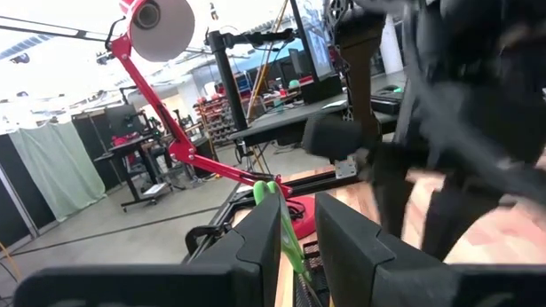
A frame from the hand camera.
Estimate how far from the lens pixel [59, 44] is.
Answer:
approximately 439.3 centimetres
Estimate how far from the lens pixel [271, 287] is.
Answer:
approximately 7.0 centimetres
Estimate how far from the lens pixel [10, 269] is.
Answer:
approximately 333.0 centimetres
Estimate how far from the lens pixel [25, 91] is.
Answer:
approximately 430.6 centimetres
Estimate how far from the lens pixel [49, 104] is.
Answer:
approximately 449.5 centimetres
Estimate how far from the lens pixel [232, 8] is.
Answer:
approximately 426.3 centimetres
